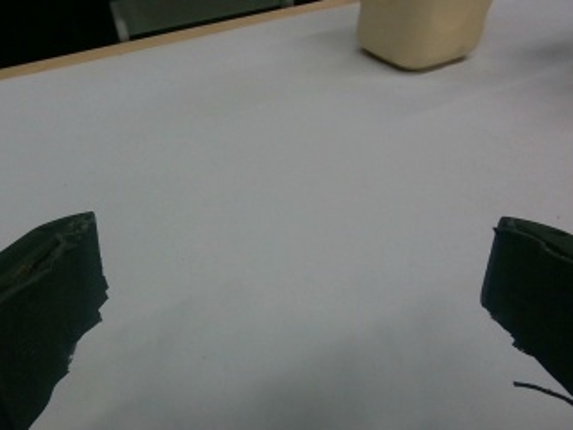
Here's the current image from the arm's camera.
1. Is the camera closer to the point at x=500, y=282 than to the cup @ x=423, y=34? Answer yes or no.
Yes.
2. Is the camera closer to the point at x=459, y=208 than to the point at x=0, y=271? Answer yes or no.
No.
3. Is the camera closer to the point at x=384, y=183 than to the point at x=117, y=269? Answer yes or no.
No.
